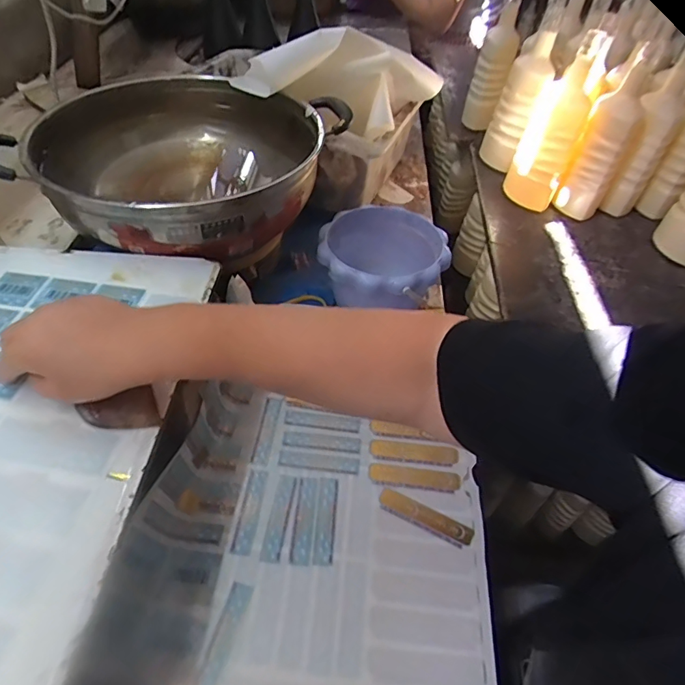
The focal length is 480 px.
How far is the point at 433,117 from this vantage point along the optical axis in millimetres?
1527

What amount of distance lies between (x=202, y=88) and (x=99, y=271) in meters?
0.335

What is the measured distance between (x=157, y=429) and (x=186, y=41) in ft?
4.220

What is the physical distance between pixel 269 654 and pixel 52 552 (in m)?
0.190

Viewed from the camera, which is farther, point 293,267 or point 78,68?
point 78,68

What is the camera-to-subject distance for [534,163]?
0.752 m

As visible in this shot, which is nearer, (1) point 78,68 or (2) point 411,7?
(1) point 78,68

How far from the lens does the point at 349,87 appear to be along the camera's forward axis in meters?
0.737

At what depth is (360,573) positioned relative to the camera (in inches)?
16.60

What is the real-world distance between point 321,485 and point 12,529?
257mm

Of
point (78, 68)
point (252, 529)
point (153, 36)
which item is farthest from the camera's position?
point (153, 36)

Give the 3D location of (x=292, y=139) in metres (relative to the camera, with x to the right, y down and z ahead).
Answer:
(-0.067, -0.275, 0.642)

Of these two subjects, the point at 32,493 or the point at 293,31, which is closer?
the point at 32,493

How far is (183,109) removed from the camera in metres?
0.672

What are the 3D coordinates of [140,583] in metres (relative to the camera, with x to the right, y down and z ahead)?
(-0.170, 0.204, 0.402)

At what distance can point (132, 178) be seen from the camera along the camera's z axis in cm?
59.9

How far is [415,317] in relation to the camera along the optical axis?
1.123 ft

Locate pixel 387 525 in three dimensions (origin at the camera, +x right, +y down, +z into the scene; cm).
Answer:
(4.2, 17.4, 45.2)

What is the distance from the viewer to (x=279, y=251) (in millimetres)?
681

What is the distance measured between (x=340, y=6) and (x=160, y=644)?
193.6cm

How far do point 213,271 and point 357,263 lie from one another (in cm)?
22.1

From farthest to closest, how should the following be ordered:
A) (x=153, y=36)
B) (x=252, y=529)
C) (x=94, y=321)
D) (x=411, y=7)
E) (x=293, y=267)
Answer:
(x=411, y=7) → (x=153, y=36) → (x=293, y=267) → (x=252, y=529) → (x=94, y=321)

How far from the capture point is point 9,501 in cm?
33.3
